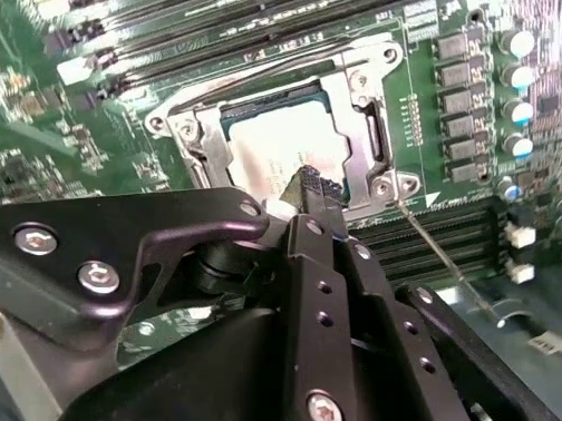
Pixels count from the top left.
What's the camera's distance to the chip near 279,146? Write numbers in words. eighteen centimetres
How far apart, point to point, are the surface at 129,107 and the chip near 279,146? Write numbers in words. six centimetres
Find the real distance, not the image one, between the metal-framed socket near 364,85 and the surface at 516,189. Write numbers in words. eight centimetres
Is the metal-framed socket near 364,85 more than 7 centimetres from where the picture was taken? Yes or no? yes
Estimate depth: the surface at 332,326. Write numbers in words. eight centimetres
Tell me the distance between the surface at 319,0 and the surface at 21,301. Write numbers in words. fourteen centimetres
